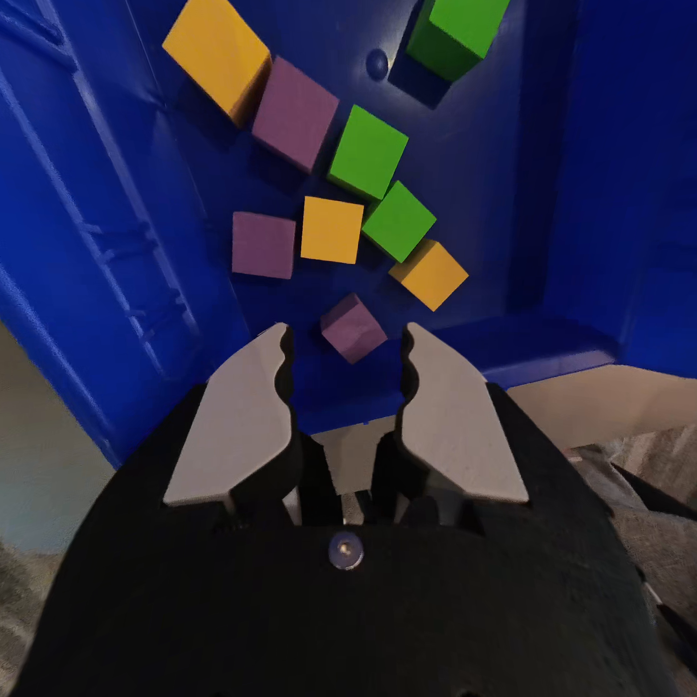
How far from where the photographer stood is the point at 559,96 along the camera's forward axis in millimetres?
139

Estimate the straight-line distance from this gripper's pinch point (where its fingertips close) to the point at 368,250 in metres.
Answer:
0.05

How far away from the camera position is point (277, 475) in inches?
2.72

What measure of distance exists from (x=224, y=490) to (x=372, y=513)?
273 mm

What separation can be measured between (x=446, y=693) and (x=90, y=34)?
0.17 m

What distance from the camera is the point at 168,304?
0.339ft

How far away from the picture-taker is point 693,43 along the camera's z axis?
0.327ft

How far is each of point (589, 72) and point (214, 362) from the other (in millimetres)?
210

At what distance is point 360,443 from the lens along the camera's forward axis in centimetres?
22.1

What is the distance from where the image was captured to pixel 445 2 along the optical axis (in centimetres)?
10.2

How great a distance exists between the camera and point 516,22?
0.413 ft

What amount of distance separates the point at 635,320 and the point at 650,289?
1.6 cm

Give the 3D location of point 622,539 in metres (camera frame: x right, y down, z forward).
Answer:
(0.279, 0.195, 0.298)

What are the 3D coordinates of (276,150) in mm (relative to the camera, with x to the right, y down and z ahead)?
(-29, -79, 116)

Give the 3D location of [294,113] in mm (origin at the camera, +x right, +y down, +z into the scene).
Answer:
(-20, -88, 109)

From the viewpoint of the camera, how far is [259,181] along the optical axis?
0.453 feet

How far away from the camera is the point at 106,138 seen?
8.7 centimetres

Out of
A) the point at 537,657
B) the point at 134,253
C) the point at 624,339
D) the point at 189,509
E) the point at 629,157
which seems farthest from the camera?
the point at 624,339

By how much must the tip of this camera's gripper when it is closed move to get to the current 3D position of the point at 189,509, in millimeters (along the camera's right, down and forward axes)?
(-32, 42, -84)

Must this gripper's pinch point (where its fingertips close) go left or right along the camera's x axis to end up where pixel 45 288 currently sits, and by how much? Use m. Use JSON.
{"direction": "left", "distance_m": 0.064}

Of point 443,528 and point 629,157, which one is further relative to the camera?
point 629,157

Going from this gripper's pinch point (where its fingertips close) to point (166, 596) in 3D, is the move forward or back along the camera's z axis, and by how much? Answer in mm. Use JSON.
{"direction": "back", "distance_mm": 99}

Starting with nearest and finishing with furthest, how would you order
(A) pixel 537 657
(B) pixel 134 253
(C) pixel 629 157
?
(A) pixel 537 657
(B) pixel 134 253
(C) pixel 629 157

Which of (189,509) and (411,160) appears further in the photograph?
(411,160)

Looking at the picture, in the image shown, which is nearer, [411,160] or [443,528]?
[443,528]

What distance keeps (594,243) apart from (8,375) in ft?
1.05

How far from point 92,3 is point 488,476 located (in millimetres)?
176
